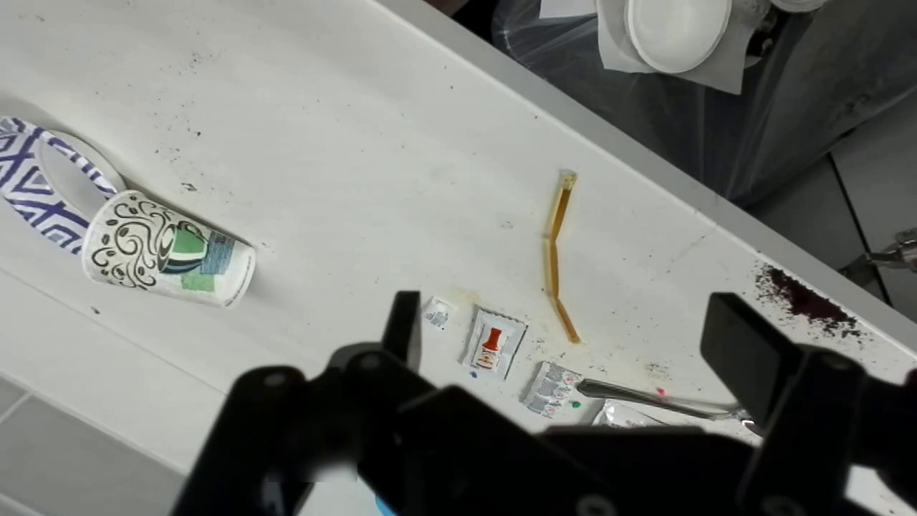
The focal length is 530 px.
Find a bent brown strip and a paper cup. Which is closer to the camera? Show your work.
Bent brown strip: pixel (553, 265), depth ≈ 38.6 cm
Paper cup: pixel (169, 251), depth ≈ 45.5 cm
Compare the depths: 38.6 < 45.5
Answer: bent brown strip
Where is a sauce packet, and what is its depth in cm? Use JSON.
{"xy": [493, 346], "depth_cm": 46.2}
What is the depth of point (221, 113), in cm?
39.4
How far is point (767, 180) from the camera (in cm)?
63.1
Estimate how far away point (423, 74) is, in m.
0.324
